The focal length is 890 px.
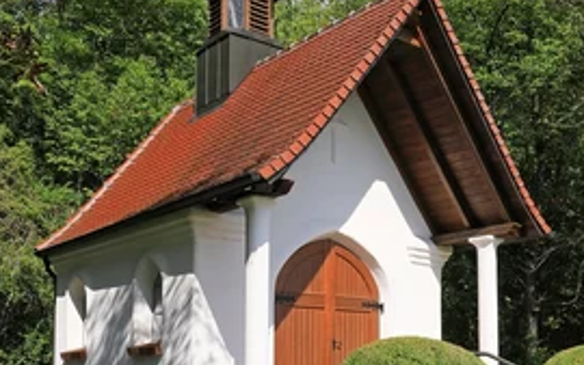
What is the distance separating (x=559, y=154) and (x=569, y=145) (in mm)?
805

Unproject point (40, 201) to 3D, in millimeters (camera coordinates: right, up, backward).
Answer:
(-6280, -484, -22383)

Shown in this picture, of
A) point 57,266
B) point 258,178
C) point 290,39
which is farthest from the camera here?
point 290,39

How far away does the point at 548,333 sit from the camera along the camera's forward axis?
91.8 ft

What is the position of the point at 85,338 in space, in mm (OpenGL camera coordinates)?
(-3555, -2685, -15440)

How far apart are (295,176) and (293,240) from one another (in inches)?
36.8

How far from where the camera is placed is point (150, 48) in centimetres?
2949

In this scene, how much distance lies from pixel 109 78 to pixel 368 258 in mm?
17421

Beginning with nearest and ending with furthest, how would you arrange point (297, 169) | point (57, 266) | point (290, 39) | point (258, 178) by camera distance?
point (258, 178), point (297, 169), point (57, 266), point (290, 39)

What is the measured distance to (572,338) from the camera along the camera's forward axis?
91.3 feet

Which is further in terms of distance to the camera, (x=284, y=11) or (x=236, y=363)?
(x=284, y=11)

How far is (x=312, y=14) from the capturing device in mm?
30882

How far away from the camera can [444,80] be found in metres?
12.9

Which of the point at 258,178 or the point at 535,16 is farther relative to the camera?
the point at 535,16

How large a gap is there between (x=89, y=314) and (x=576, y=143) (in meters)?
15.7

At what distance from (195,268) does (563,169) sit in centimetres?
1759

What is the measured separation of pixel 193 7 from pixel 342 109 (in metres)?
17.8

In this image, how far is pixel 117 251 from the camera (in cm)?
1461

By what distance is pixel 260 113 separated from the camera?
13301mm

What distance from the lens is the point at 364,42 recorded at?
12264 millimetres

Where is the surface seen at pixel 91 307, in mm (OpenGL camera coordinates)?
(-3415, -2145, -15311)

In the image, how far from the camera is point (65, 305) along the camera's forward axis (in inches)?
665
